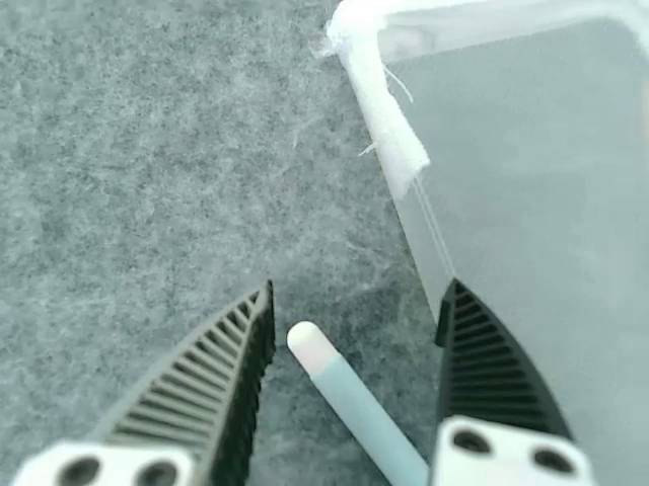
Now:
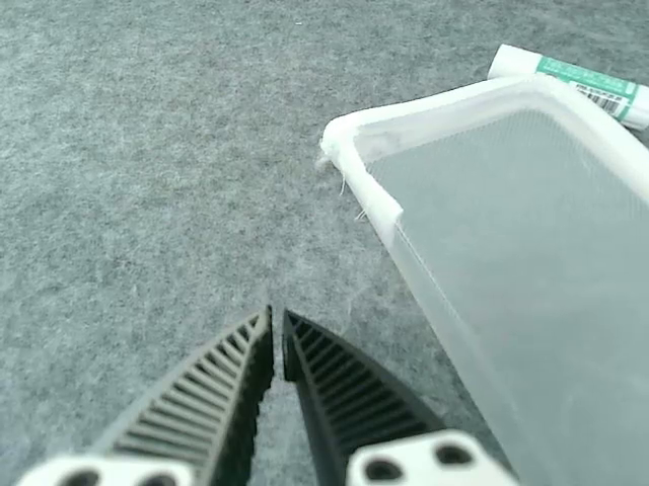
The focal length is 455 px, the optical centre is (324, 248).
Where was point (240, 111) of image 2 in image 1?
out of view
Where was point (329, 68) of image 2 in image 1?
out of view
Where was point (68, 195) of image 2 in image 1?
out of view
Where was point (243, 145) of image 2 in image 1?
out of view
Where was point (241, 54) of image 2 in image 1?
out of view
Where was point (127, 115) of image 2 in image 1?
out of view
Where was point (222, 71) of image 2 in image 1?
out of view
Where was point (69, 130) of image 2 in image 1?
out of view
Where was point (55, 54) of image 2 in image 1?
out of view
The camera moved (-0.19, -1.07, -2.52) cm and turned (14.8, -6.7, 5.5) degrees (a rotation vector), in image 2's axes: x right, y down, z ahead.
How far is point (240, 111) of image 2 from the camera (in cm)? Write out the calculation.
Match in image 1: out of view, so can't triangulate
Depth by eye ≈ 27.8 cm
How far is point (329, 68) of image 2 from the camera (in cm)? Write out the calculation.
Match in image 1: out of view, so can't triangulate
Depth by eye ≈ 29.2 cm
